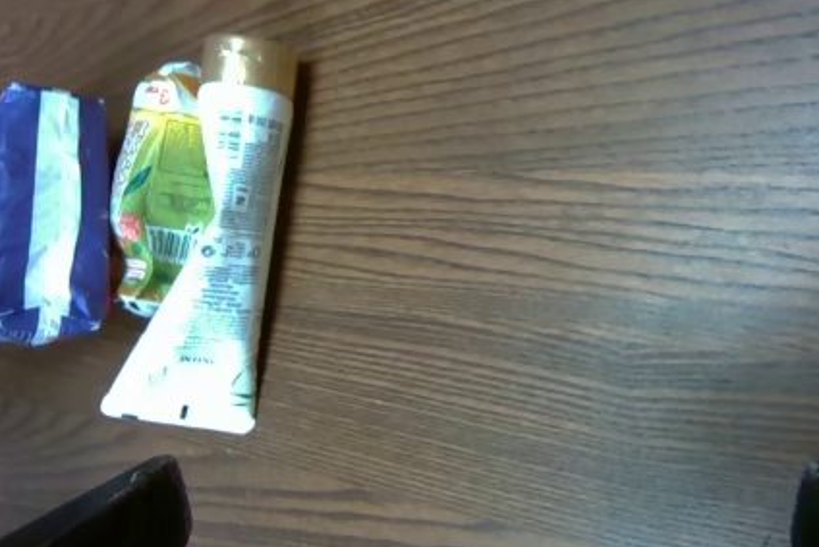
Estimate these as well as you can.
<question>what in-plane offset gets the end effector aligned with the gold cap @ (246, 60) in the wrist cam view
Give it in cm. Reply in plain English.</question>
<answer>12.3 cm to the left and 3.3 cm up in the end effector's frame.</answer>
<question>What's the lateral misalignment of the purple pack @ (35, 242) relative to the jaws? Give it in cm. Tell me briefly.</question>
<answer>Roughly 23.4 cm to the left for the purple pack @ (35, 242).</answer>
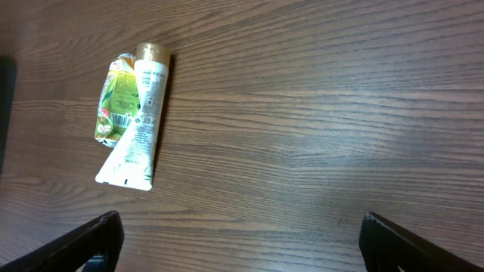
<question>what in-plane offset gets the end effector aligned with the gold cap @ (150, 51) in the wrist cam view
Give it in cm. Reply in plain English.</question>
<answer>12.6 cm to the left and 3.5 cm up in the end effector's frame.</answer>
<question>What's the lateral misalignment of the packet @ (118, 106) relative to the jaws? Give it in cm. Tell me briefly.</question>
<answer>Roughly 18.4 cm to the left for the packet @ (118, 106).</answer>
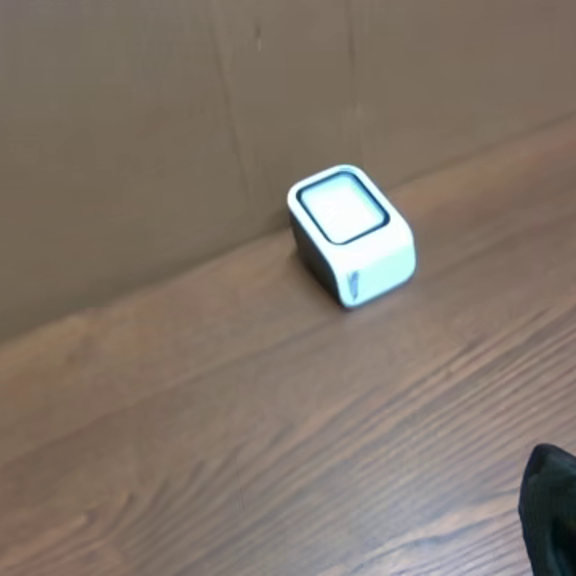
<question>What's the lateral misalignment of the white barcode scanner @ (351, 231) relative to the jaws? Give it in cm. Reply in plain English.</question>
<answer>Roughly 11.1 cm to the right for the white barcode scanner @ (351, 231).</answer>
